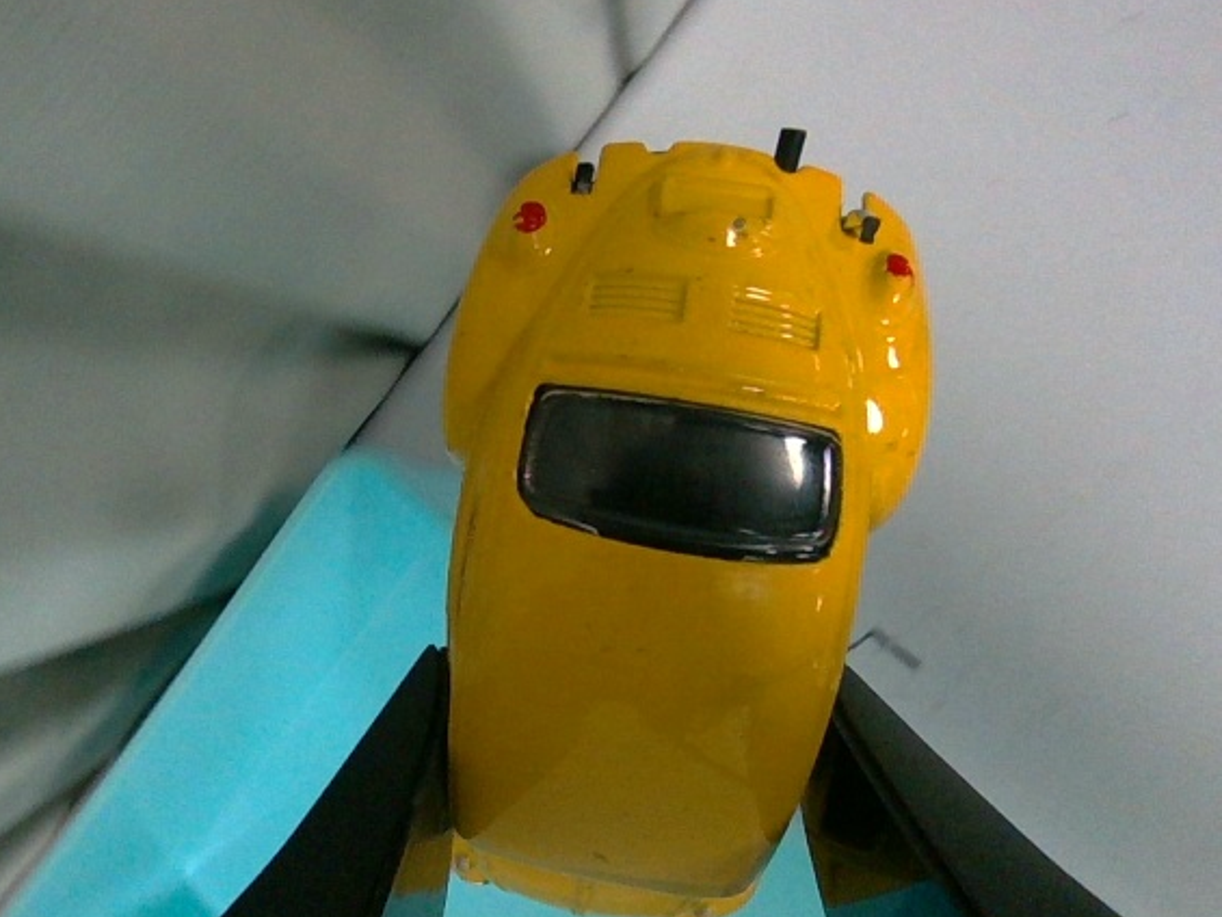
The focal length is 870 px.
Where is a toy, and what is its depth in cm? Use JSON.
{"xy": [686, 403], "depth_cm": 7.1}
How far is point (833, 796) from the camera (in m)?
0.079
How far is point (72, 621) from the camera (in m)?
0.230
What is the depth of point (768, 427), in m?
0.070
